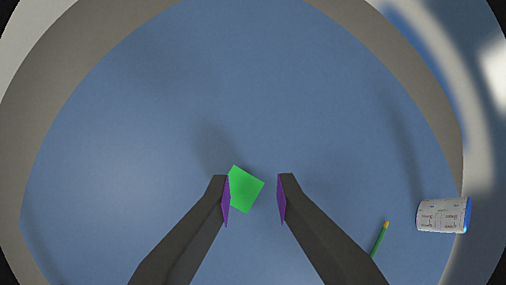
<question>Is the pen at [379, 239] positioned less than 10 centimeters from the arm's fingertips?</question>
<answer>no</answer>
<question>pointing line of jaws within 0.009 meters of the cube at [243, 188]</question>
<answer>no</answer>
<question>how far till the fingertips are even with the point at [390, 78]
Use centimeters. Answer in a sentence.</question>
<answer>Along the gripper's pointing direction, the point at [390, 78] lies ahead of the fingertips by 21 centimeters.</answer>
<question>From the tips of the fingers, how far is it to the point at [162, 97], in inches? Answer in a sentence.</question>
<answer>The distance from the fingertips to the point at [162, 97] is 6 inches.</answer>
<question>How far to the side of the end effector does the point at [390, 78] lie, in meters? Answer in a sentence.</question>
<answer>The side offset from the fingertips to the point at [390, 78] works out to 0.31 meters to the right.</answer>
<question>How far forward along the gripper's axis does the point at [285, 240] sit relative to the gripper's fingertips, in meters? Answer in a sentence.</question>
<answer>In the pointing direction, the distance still to close between the jaws and the point at [285, 240] is 0.02 meters.</answer>
